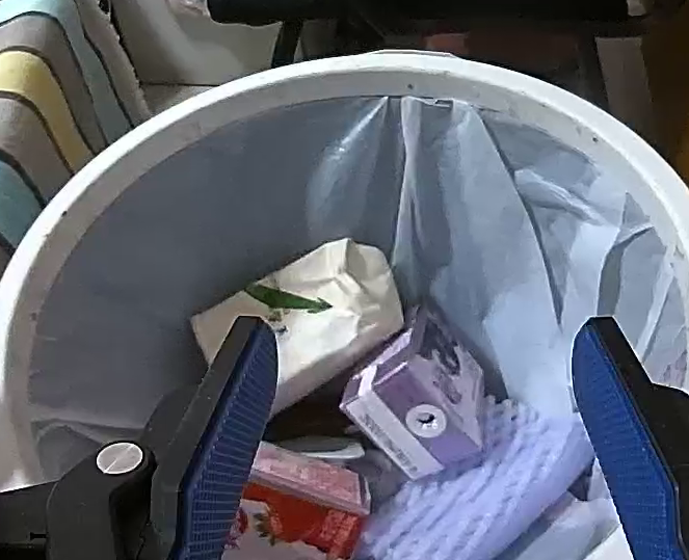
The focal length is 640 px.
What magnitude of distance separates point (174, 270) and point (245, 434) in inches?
7.24

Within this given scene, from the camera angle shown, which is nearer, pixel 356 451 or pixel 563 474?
pixel 563 474

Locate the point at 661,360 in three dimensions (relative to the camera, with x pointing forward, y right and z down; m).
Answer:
(0.191, 0.102, 0.029)

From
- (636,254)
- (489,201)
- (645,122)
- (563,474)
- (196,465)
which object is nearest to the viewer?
(196,465)

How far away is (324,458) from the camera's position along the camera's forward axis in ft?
0.88

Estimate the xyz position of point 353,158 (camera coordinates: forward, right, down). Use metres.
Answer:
(0.281, 0.004, -0.054)

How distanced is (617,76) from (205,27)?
739 millimetres

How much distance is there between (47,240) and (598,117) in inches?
8.26

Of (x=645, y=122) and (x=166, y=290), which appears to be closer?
(x=166, y=290)

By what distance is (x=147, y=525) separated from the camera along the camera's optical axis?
75 millimetres

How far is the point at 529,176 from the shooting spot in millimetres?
256

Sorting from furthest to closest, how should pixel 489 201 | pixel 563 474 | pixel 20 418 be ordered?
pixel 489 201 > pixel 563 474 > pixel 20 418

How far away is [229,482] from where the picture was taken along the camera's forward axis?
9.3 centimetres

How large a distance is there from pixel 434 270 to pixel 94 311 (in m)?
0.16

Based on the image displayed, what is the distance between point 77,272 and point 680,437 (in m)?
0.21

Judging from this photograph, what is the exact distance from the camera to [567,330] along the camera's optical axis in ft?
0.90

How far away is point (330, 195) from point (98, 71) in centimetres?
24.9

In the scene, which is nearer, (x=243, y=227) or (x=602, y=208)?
(x=602, y=208)

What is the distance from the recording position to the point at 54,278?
22.0 cm

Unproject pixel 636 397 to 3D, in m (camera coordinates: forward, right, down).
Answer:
(0.089, 0.043, 0.019)

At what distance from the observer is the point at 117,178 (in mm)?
245

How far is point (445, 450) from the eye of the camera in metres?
0.26

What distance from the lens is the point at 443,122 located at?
264 millimetres
